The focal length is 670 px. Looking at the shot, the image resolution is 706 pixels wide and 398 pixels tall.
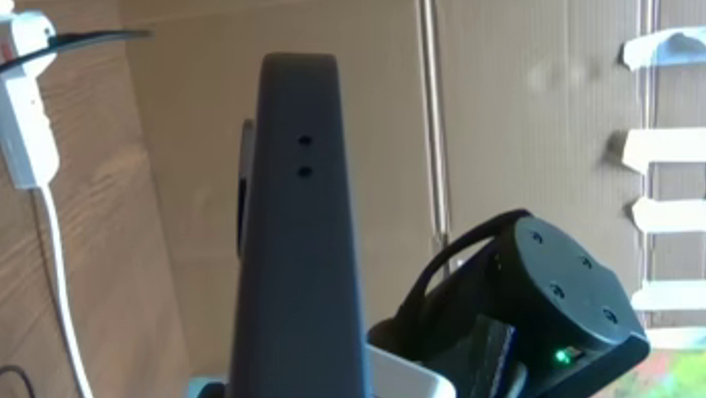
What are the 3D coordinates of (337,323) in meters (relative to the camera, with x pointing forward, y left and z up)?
(0.078, 0.002, -0.014)

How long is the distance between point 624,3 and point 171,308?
787 millimetres

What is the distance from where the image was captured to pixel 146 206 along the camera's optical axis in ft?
3.097

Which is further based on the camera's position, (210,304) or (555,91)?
(210,304)

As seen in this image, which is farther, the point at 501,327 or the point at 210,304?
the point at 210,304

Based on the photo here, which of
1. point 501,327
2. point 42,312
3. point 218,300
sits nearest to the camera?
point 501,327

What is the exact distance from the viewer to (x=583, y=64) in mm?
994

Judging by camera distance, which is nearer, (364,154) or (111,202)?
(111,202)

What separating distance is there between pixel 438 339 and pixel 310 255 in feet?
0.652

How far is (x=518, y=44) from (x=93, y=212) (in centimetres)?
62.8

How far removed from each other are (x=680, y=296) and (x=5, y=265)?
100.4cm

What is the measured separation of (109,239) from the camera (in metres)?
0.771

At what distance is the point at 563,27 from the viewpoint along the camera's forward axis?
3.203ft

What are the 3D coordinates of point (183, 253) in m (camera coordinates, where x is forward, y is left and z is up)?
(1.040, 0.271, -0.087)

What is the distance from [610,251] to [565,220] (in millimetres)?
89

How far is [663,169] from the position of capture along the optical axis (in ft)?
3.454

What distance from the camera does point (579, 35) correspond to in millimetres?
981

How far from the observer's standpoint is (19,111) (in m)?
0.526

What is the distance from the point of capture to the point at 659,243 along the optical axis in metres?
1.094

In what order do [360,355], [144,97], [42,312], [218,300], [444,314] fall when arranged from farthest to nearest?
1. [218,300]
2. [144,97]
3. [42,312]
4. [444,314]
5. [360,355]

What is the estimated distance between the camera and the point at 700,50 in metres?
0.998

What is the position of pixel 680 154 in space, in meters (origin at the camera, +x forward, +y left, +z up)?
(1.047, -0.471, 0.066)

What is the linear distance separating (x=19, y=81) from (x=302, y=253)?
0.533 m
